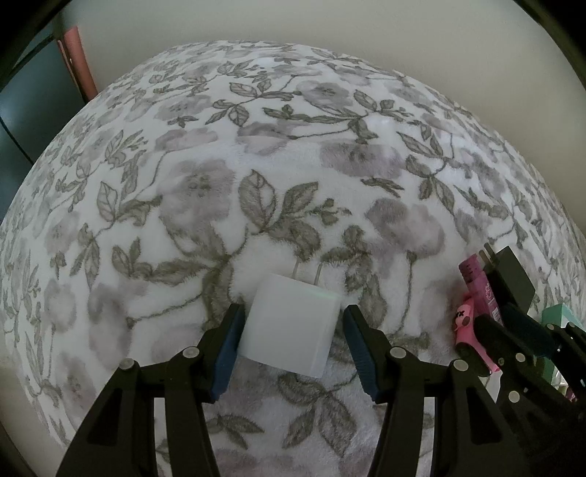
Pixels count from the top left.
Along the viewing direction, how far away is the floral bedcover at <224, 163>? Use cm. 16.3 centimetres.
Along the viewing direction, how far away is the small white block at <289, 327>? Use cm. 10.0 centimetres.
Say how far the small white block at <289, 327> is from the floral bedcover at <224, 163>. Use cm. 13.3 centimetres.
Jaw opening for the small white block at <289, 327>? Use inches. 1.6 inches.
